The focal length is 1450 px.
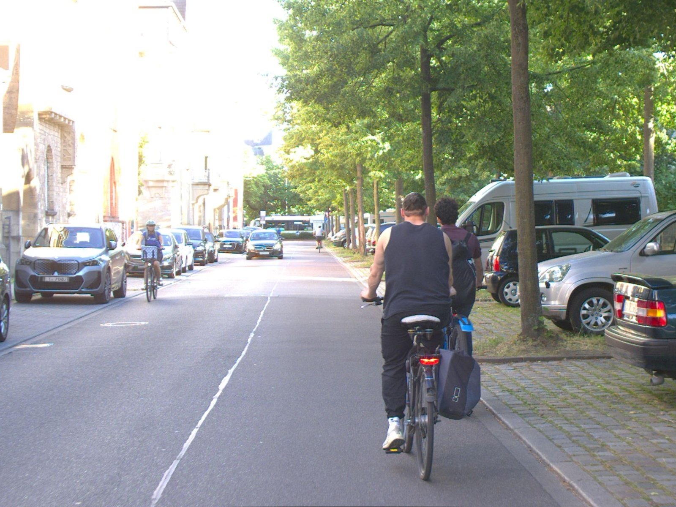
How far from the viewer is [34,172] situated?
132 feet

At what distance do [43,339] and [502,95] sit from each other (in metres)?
12.0

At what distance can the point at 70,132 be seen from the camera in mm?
45955

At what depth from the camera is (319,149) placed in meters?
65.5

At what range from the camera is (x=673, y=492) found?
842 centimetres

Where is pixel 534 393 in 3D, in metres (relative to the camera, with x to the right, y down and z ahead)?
(1.82, 1.29, 13.44)

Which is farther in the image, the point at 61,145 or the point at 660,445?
the point at 61,145

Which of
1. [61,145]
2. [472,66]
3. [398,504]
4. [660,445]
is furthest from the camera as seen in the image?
[61,145]

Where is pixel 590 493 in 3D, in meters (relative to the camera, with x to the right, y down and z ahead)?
(1.48, 1.40, 8.48)

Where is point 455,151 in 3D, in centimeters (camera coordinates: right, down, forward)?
(233, -202, 2872)

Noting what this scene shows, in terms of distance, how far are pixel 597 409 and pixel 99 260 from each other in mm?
17812

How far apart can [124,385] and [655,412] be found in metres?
5.22

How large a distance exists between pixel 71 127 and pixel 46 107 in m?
3.76

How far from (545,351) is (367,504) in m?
8.75

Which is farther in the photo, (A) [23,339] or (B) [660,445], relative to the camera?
(A) [23,339]

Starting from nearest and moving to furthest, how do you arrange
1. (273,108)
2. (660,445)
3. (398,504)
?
(398,504), (660,445), (273,108)

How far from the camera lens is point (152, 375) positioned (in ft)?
49.8

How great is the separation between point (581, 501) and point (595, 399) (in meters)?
4.65

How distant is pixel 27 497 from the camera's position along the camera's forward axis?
824 centimetres

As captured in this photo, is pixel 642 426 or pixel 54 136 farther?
pixel 54 136

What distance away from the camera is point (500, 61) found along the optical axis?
27205 mm

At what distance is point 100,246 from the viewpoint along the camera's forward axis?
97.3ft

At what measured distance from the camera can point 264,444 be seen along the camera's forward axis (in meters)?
10.2
